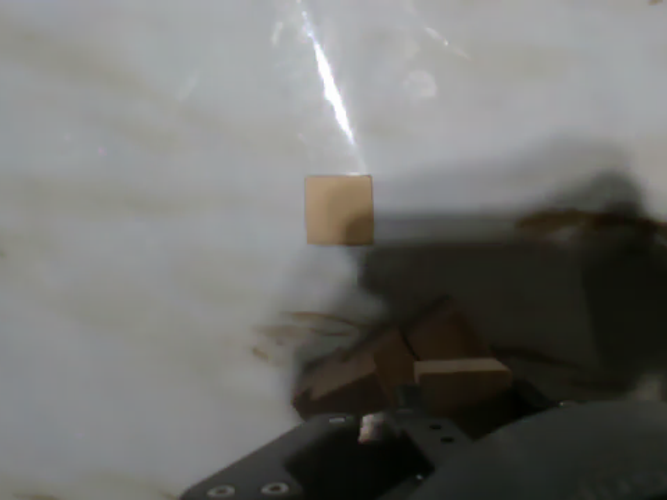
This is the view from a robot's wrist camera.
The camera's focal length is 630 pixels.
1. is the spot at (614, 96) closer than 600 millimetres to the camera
yes
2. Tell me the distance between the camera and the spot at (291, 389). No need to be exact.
Roughly 320 millimetres.
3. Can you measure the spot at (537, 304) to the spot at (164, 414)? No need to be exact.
About 196 millimetres.
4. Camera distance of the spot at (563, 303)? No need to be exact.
It's about 310 millimetres away.
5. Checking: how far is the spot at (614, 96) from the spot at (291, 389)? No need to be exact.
213 millimetres
